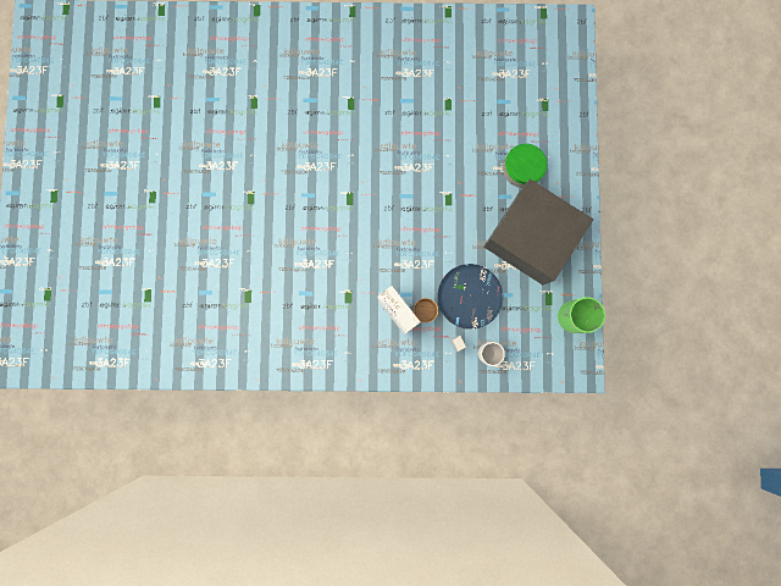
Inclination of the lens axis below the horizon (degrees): 85°
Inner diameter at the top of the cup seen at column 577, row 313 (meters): 0.062 metres
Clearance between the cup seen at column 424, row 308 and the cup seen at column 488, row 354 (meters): 0.104 metres
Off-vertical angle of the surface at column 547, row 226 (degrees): 90°
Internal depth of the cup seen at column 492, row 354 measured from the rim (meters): 0.066 metres
